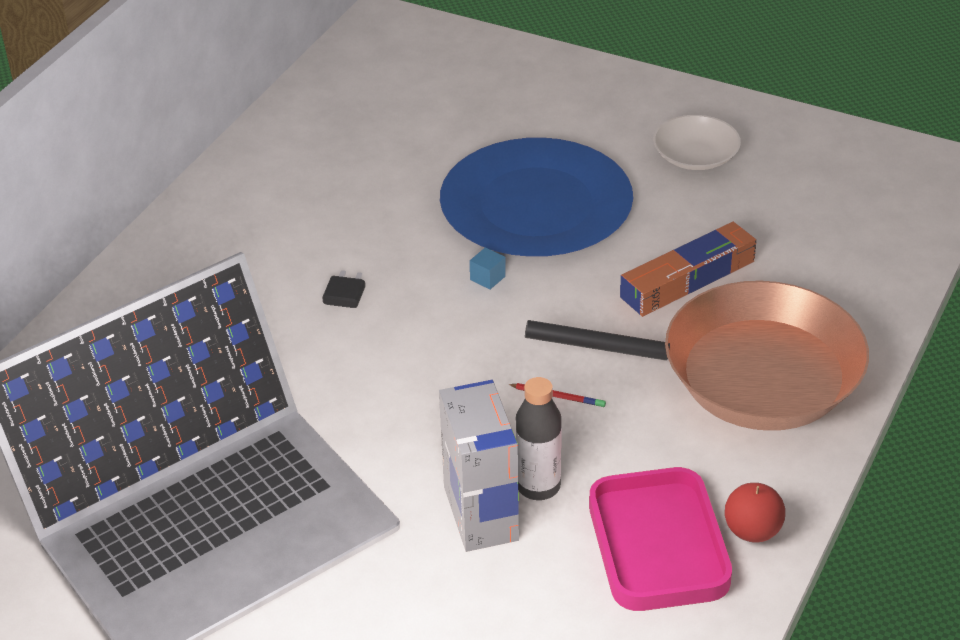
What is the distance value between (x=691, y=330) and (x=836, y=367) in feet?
0.588

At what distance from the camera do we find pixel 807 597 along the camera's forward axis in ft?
6.378

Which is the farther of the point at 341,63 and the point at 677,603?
the point at 341,63

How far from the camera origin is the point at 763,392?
2.148 m

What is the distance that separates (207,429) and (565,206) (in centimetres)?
61.6

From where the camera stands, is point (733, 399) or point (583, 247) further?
point (583, 247)

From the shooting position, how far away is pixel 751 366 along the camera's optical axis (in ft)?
7.157

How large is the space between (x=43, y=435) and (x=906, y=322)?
1045 mm

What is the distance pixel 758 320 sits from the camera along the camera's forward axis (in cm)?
224.3

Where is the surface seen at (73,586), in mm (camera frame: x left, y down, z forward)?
(436, 286, 1941)

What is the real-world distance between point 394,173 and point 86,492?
0.699 meters

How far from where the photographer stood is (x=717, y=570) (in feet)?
6.388

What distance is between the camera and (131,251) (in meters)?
2.378

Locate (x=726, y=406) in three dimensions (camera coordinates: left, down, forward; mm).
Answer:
(-290, 102, 2132)

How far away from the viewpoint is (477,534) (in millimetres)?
1963

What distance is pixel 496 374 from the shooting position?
2.187 metres

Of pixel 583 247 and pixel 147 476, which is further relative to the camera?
pixel 583 247
